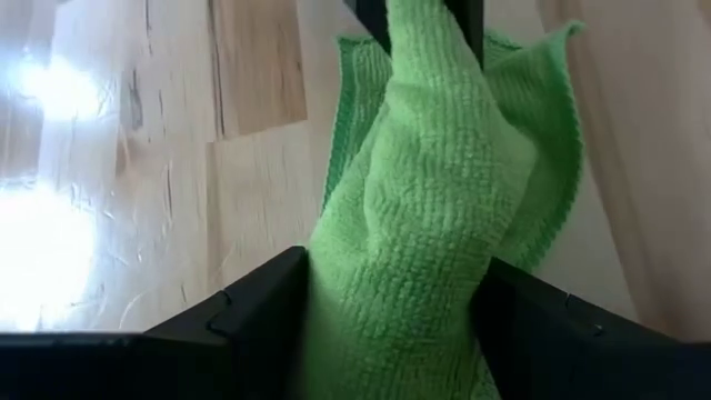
**How much distance separates the camera from pixel (664,119) (mm)? No need to be exact.**
104

**Estimate the camera's range to pixel (630,315). In mm, please. No need to be exact.**
96

**For my depth test, please say which of pixel (286,120) and pixel (444,302) is the farther object.**
pixel (286,120)

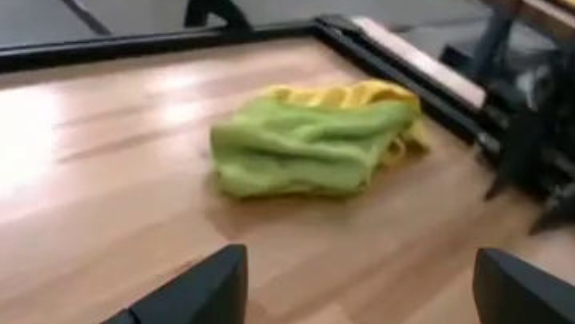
**How much distance separates the camera from pixel (407,238) (mm)? No need to be exact.**
474

**Estimate the camera's range to pixel (521,223). In mm, please. No need to be exact.**
544

**For my depth test, please say which of pixel (26,191) and pixel (506,244) is the farther object.**
pixel (506,244)

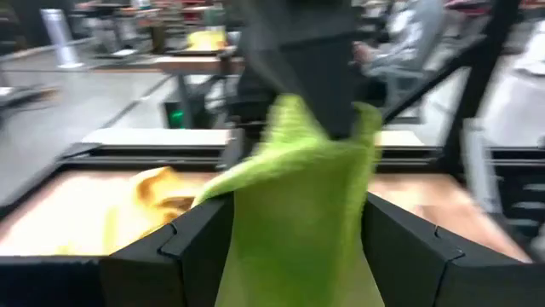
**How much distance separates the camera from pixel (457,243) (mm)? No need to be exact.**
65

**Estimate the camera's range to pixel (520,98). In mm, please. No need to be exact.**
2983

**For my depth test, please say which of pixel (50,252) and pixel (37,169) is the farther object.**
pixel (37,169)

